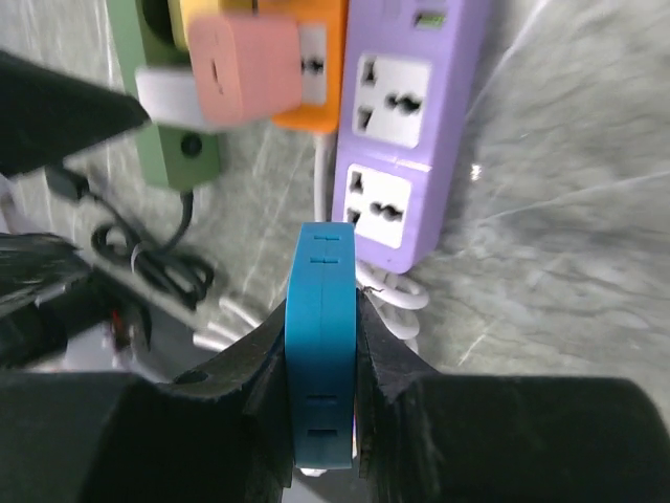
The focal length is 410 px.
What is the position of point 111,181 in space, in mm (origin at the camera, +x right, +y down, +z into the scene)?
(-236, -69, 415)

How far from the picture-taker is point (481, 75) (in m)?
0.180

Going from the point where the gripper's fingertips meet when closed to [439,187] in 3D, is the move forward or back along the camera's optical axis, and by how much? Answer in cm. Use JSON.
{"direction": "forward", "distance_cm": 4.0}

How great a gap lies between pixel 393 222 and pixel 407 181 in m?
0.022

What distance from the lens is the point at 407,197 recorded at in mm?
186

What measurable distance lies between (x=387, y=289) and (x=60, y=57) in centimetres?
39.0

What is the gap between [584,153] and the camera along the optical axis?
0.169m

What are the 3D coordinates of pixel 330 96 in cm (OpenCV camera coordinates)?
(-0.6, -7.1, 19.2)

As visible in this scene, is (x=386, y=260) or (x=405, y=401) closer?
(x=405, y=401)

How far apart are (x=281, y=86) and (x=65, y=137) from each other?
3.73 inches

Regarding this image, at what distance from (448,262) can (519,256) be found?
0.038 metres

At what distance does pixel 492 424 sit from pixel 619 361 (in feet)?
0.672

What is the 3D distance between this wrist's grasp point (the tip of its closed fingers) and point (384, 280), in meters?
0.072

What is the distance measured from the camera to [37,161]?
0.589 feet

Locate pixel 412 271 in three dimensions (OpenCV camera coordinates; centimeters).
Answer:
(4.1, 1.3, 24.2)

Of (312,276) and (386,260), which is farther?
(386,260)

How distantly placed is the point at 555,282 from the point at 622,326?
1.34 inches

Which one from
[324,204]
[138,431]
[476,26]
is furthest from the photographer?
[324,204]

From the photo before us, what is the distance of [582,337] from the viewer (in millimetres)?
199

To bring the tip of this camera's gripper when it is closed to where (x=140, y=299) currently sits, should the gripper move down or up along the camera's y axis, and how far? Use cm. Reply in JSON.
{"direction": "down", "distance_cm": 4.0}

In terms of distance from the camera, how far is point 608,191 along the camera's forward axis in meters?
0.169

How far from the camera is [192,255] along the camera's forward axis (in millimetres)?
377

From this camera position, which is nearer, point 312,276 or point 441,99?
point 312,276

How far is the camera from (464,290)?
22.7cm

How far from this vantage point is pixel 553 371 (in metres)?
0.215

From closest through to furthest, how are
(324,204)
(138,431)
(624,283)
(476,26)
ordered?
(138,431)
(476,26)
(624,283)
(324,204)

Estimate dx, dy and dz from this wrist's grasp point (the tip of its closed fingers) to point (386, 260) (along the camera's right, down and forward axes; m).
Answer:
(0.027, -0.013, 0.055)
